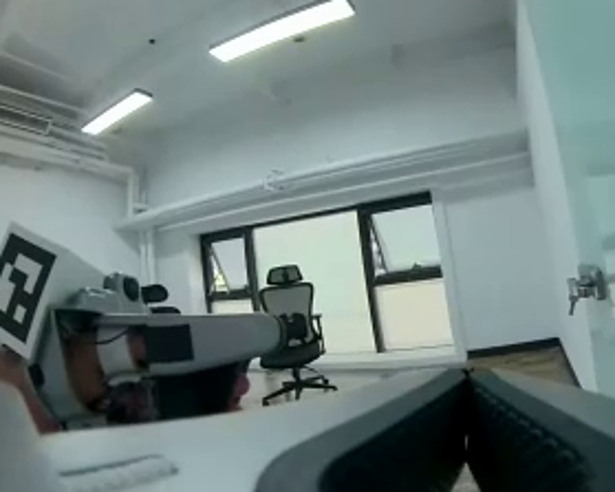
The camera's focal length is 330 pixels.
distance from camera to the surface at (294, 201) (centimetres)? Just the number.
398.0
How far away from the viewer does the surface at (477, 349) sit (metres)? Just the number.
2.860
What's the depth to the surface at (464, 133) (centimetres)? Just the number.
273.9
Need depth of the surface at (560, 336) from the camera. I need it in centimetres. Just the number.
226.6
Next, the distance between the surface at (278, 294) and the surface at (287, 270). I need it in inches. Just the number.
9.5
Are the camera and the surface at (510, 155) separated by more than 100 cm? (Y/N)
Y
